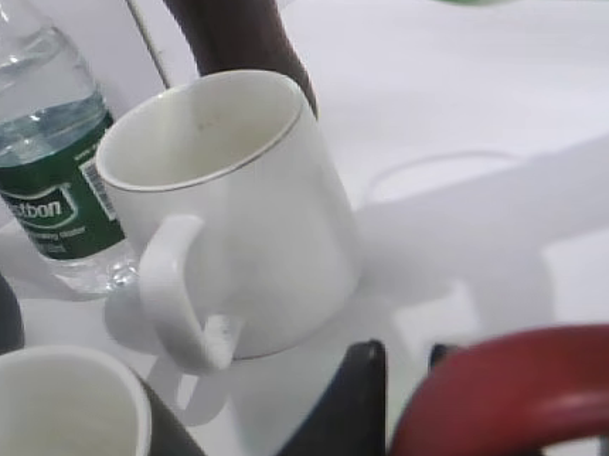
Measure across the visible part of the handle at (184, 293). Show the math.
Actual size: about 5.3 cm
Opposite edges: (159, 228), (215, 370)
Size in pixels = sqrt((215 - 159)^2 + (370 - 228)^2) = 153 px
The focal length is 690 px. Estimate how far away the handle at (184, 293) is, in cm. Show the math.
Distance = focal length * actual size / size in pixels = 690 * 5.3 / 153 = 23.9 cm
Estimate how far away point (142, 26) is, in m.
0.47
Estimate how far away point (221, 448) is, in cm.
25.0
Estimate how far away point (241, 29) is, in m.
0.36
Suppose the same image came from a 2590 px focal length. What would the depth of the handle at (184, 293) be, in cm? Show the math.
Distance = focal length * actual size / size in pixels = 2590 * 5.3 / 153 = 89.7 cm
